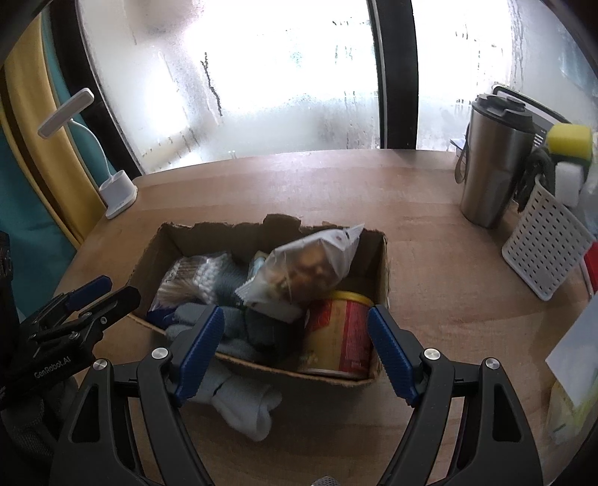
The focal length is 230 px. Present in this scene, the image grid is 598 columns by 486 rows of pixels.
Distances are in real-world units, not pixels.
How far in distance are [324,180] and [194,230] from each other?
225 mm

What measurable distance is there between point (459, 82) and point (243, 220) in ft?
1.609

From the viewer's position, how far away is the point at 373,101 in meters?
0.399

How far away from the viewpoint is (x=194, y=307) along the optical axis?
183mm

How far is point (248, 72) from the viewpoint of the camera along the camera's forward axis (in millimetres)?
382

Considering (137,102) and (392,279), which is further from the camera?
(137,102)

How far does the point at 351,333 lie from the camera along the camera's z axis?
5.87 inches

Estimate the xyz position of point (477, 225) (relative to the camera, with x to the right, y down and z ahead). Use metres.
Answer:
(0.253, -0.027, 0.246)

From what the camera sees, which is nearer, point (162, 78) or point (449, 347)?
point (449, 347)

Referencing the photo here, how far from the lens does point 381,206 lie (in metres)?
0.307

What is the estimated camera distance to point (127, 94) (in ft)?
1.380

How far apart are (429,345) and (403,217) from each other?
6.83 inches

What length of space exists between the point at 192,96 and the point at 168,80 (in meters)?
0.088

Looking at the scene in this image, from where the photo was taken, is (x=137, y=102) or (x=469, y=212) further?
(x=137, y=102)

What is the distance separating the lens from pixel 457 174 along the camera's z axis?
0.269 m

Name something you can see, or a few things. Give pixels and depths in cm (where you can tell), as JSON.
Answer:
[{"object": "pale snack bag", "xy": [310, 262], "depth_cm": 15.4}, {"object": "white perforated basket", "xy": [542, 247]}, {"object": "white sock", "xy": [243, 404], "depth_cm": 14.8}, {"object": "steel travel mug", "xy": [493, 161]}, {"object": "yellow-and-red can", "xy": [344, 337], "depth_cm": 14.7}]

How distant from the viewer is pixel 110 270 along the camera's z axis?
13.05 inches

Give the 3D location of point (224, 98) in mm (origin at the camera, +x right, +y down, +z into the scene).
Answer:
(-164, -338, 436)
